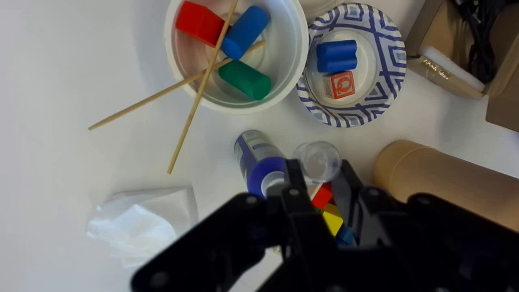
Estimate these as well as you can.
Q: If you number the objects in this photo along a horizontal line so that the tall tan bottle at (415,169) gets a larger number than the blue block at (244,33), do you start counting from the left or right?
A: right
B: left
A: B
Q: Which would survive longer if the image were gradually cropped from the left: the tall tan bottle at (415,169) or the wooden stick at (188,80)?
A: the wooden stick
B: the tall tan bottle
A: B
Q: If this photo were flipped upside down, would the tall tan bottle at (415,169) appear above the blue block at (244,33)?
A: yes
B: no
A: A
